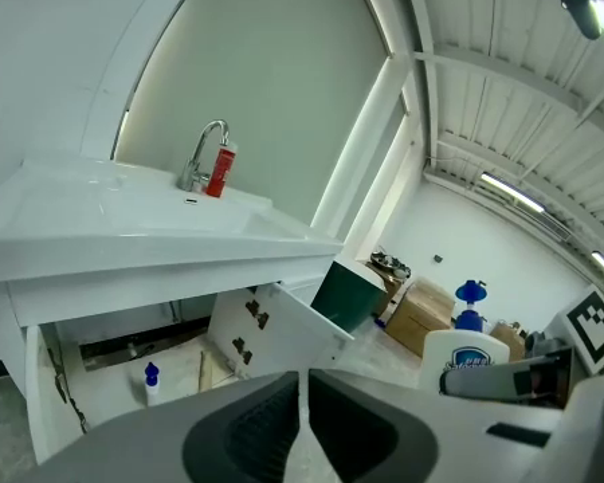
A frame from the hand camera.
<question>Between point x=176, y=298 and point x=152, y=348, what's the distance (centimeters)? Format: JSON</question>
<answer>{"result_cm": 78}</answer>
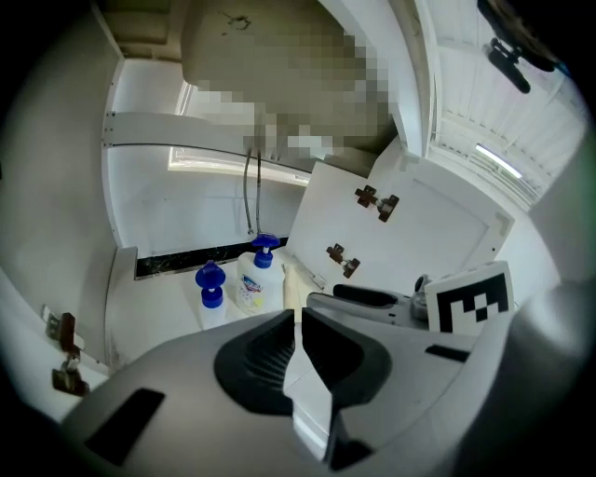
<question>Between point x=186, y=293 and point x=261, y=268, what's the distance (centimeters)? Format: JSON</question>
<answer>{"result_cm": 22}</answer>
